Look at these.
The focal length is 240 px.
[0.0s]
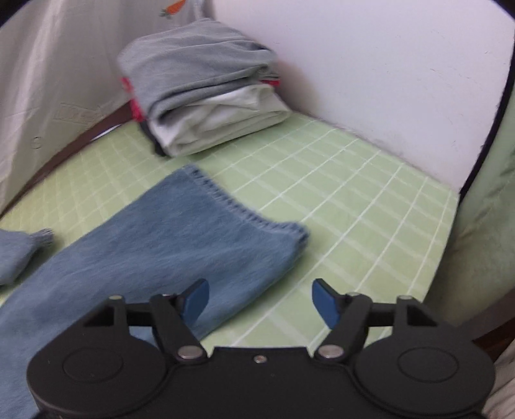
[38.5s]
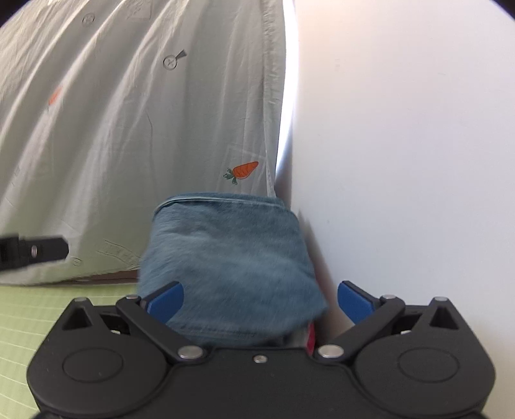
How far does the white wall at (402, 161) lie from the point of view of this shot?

around 8.2 in

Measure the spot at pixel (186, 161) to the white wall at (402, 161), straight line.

around 14.2 in

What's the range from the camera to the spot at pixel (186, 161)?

around 16.7 in

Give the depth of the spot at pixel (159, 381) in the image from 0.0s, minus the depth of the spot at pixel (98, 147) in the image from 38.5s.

-12.3 in

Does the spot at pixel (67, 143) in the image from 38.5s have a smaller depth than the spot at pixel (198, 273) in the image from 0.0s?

no

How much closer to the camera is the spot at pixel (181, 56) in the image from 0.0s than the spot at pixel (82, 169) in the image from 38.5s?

3.9 in

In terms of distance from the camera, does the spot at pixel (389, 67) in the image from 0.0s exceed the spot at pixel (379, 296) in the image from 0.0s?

yes

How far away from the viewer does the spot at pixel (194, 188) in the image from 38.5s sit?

around 17.9 in

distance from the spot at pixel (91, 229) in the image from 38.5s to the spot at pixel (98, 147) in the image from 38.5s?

around 6.6 in

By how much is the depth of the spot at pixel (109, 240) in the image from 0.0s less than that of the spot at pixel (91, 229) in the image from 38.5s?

6.1 in

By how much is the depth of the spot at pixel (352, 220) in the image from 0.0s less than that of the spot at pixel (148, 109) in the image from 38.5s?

3.9 in

